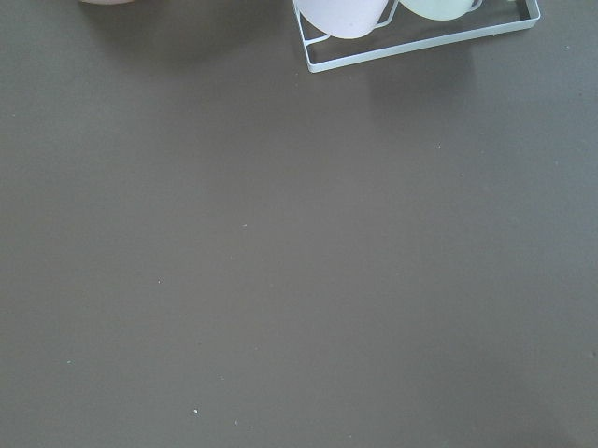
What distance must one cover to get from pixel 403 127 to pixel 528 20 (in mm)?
158

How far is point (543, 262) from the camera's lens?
1.297 ft

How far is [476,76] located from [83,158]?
1.281 ft

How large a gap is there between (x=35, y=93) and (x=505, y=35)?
472 mm

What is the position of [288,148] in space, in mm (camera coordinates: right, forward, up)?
(-11, 418, 75)

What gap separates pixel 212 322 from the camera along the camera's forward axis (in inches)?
15.66

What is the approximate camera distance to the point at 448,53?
1.399ft

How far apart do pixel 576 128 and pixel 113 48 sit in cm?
46.1

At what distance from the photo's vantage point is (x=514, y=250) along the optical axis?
398 mm

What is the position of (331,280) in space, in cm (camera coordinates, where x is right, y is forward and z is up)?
(2.9, 40.0, -5.0)

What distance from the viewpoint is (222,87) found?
0.429 meters

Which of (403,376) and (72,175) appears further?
(72,175)

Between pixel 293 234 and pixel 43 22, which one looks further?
pixel 43 22

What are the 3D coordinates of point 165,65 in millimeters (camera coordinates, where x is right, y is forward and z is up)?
(-134, 434, 161)

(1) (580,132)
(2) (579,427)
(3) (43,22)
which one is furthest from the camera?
(3) (43,22)

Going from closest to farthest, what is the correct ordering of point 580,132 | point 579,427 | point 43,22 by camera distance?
point 579,427 < point 580,132 < point 43,22

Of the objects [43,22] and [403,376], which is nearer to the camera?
[403,376]

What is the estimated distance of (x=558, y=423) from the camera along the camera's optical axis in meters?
0.376

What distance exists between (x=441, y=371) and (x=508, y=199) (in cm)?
17.0

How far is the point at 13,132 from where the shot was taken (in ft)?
1.410

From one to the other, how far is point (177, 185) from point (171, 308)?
0.382 feet

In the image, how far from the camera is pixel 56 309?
40.4 cm

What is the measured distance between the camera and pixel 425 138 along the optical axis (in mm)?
415
